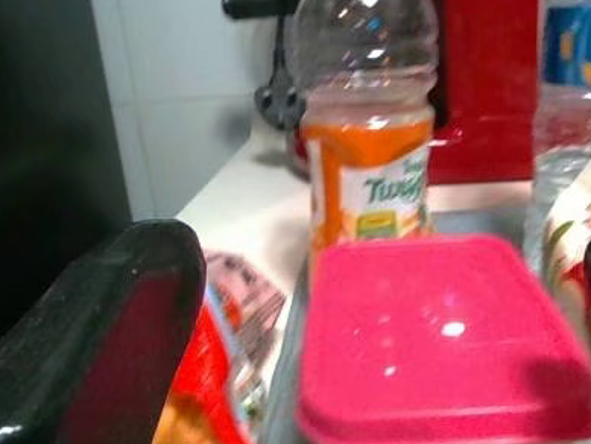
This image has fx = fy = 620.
If you stretched a string from the pink lid near (441,352) straight to the snack packet near (211,411), how long would it be? Use a full sentence.
Answer:
A string stretched from the pink lid near (441,352) to the snack packet near (211,411) would measure 2.4 inches.
How far does the spot at (363,224) lie from the point of view of this shot? Use a full sentence.
Answer:
In camera coordinates, the spot at (363,224) has a depth of 9.8 inches.
Which sits further from the lens, the pink lid near (441,352) or the spot at (123,177)? Use a full sentence.
Answer:
For the spot at (123,177) versus the pink lid near (441,352), the deeper object is the spot at (123,177).
Estimate the camera's range to the spot at (497,440). Use a full sentence.
Answer:
The distance between the lens and the spot at (497,440) is 5.1 inches.
How far is the snack packet near (211,411) from me, looking through this camera? Use a full sentence.
Answer:
Measured from the camera, the snack packet near (211,411) is 6.4 inches away.
What is the direct line distance between the spot at (570,286) and the spot at (90,306)? Use a full sentence.
Answer:
A string stretched from the spot at (570,286) to the spot at (90,306) would measure 8.1 inches.
From where the camera is, is the spot at (427,260) the more distant one compared to the spot at (570,286)?
Answer:
Nope
If you stretched a string from the spot at (363,224) straight to the spot at (493,288), how long would it be? Use a full sentence.
Answer:
From the spot at (363,224) to the spot at (493,288) it is 3.2 inches.
